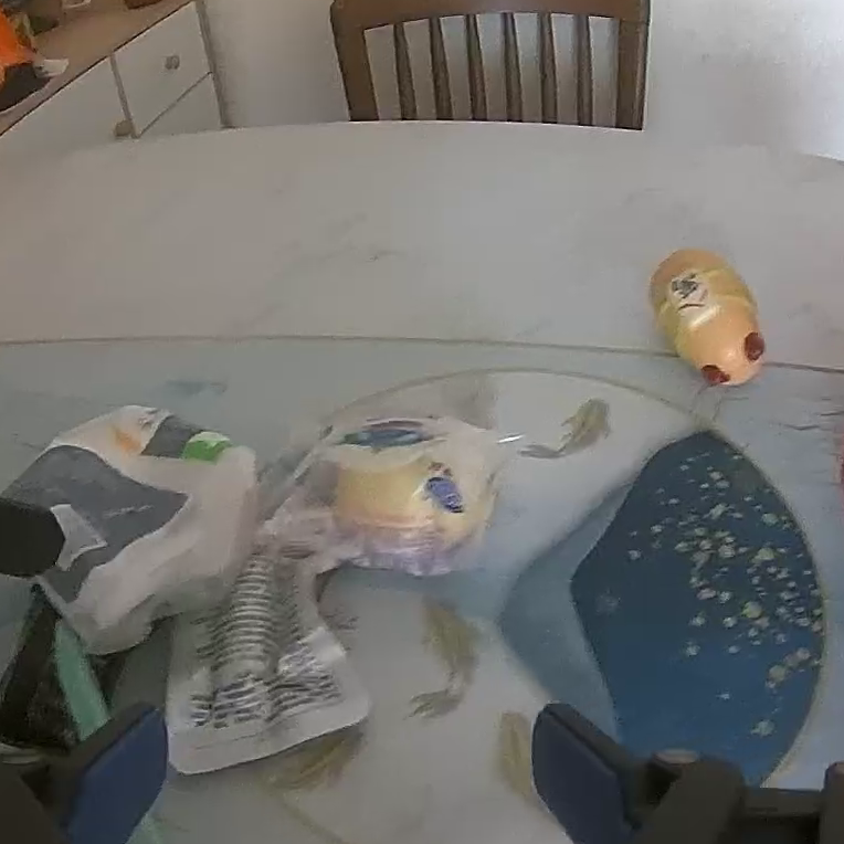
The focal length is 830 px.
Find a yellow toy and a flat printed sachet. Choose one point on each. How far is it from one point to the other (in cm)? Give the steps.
Yellow toy: pixel (704, 313), depth ≈ 34.5 cm
Flat printed sachet: pixel (263, 668), depth ≈ 28.4 cm
Gap across the image ≈ 24.2 cm
Depth gap = 34.5 - 28.4 = 6.1 cm
Total distance = √(gap across the image² + depth gap²) = √(24.2² + 6.1²) = 25.0 cm
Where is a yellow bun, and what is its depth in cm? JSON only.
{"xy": [404, 487], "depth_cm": 29.6}
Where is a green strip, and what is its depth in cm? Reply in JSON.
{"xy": [81, 683], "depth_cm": 26.4}
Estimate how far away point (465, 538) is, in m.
0.293
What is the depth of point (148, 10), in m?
1.047
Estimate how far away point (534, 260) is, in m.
0.460
